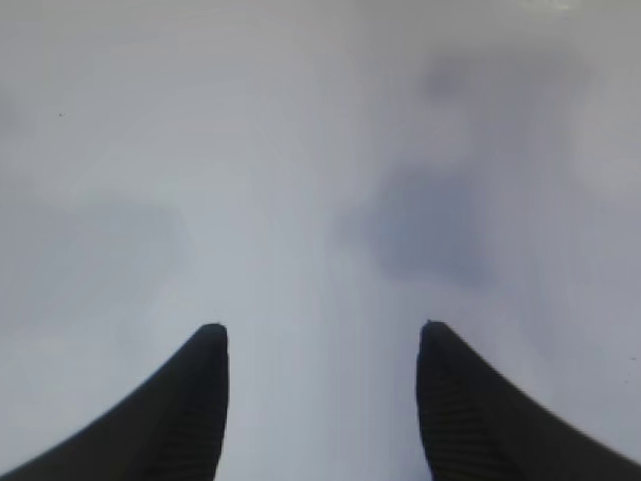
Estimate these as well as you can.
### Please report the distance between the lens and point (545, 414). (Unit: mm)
About 83mm from the camera.

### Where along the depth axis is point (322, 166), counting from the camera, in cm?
It's 30.6cm away.

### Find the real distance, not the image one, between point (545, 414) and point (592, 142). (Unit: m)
It's about 0.280m.

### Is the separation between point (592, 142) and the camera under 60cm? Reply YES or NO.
YES

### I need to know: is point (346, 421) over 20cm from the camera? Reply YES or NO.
YES

